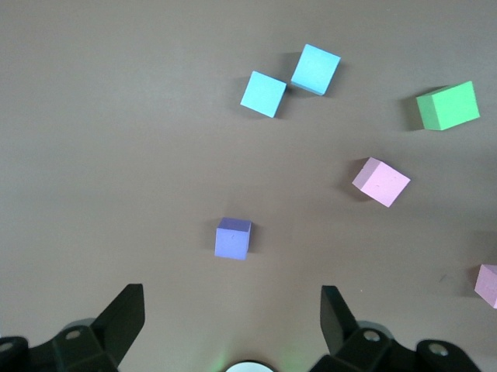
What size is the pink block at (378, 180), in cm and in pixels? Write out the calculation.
True size: about 7.8 cm
Opposite edges: (362, 169), (399, 194)
Size in pixels = sqrt((399 - 362)^2 + (194 - 169)^2) = 45 px
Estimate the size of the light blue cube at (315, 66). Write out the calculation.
True size: about 6.7 cm
Opposite edges: (306, 90), (323, 50)
Size in pixels = sqrt((323 - 306)^2 + (90 - 50)^2) = 43 px
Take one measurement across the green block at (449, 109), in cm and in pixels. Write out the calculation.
True size: about 6.3 cm
Opposite edges: (443, 87), (454, 125)
Size in pixels = sqrt((454 - 443)^2 + (125 - 87)^2) = 40 px
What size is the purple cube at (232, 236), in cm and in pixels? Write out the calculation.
True size: about 7.8 cm
Opposite edges: (229, 257), (235, 219)
Size in pixels = sqrt((235 - 229)^2 + (257 - 219)^2) = 38 px
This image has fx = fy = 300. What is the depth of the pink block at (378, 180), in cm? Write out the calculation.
Depth = focal length * true size / size in pixels = 300 * 7.8 / 45 = 52.0 cm
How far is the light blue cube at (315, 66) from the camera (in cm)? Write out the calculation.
Depth = focal length * true size / size in pixels = 300 * 6.7 / 43 = 46.7 cm
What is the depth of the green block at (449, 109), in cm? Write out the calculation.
Depth = focal length * true size / size in pixels = 300 * 6.3 / 40 = 47.2 cm
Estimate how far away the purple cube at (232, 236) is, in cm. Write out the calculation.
Depth = focal length * true size / size in pixels = 300 * 7.8 / 38 = 61.6 cm
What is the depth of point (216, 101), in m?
0.575
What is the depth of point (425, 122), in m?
0.532
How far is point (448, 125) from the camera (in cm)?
48.3
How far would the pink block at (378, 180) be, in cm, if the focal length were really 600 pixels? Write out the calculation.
Depth = focal length * true size / size in pixels = 600 * 7.8 / 45 = 104.0 cm
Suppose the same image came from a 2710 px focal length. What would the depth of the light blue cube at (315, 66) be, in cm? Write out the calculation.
Depth = focal length * true size / size in pixels = 2710 * 6.7 / 43 = 422.3 cm
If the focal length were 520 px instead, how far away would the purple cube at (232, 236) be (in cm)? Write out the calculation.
Depth = focal length * true size / size in pixels = 520 * 7.8 / 38 = 106.7 cm
